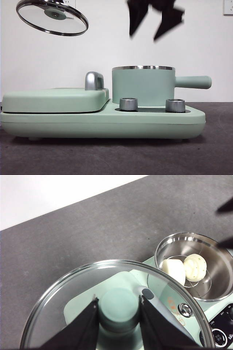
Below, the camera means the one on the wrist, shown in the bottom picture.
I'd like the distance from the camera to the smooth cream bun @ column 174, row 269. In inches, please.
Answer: The smooth cream bun @ column 174, row 269 sits about 13.3 in away.
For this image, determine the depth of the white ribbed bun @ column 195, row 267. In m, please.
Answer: I'd estimate 0.344 m.
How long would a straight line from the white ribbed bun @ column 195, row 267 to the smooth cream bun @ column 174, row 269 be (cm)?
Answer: They're about 4.7 cm apart.
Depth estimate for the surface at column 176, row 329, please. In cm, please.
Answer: I'd say 7.9 cm.
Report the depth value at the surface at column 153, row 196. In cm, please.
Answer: Maybe 66.1 cm.
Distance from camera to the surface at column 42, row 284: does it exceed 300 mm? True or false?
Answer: true
